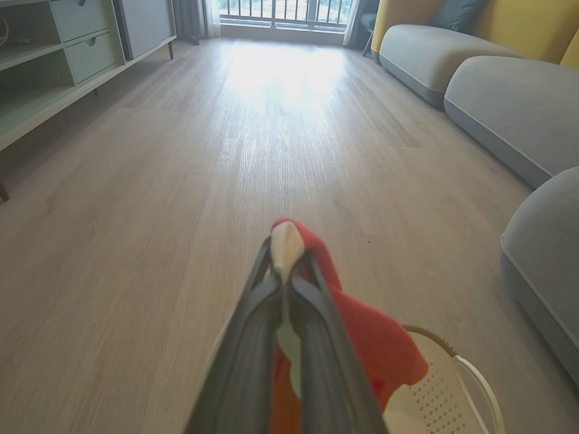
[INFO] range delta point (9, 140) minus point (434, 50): -33.2in
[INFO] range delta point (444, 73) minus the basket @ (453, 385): 46.6in
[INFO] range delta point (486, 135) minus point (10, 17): 13.0in
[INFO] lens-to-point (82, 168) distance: 41.3in
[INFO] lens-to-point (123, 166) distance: 42.4in
